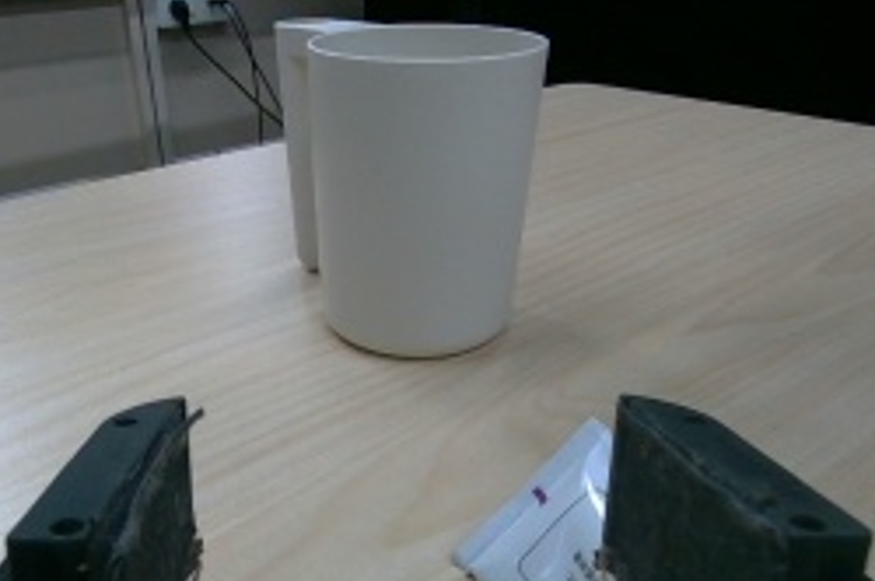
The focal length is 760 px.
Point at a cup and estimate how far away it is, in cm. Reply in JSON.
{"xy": [425, 187], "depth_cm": 22.1}
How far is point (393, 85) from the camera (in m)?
0.205
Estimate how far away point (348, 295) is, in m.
0.251
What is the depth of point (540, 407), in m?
0.229
